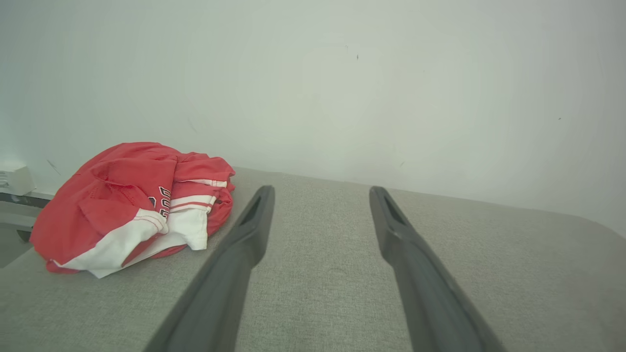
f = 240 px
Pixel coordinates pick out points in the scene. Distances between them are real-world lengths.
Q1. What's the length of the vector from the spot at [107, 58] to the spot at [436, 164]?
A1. 35 in

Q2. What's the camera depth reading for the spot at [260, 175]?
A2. 18 in

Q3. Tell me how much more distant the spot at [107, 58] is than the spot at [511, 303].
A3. 11 in

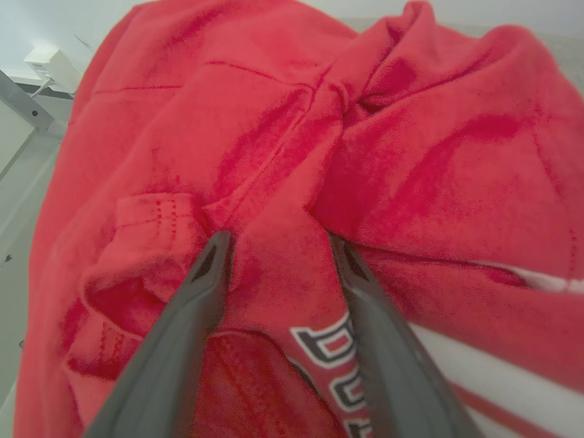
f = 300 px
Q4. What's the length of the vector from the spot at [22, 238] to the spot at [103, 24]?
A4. 16 in

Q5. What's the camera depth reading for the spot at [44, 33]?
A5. 20 in

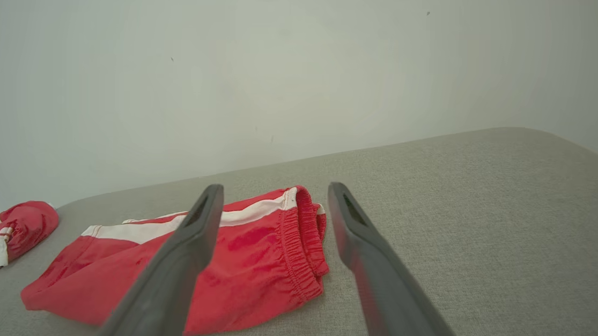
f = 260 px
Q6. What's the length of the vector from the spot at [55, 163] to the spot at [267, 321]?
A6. 37 in

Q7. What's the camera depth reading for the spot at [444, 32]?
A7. 22 in

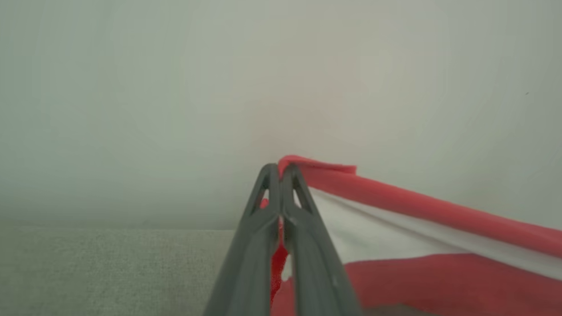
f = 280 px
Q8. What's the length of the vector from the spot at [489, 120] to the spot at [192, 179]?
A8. 20 in

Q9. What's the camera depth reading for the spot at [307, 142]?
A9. 15 in

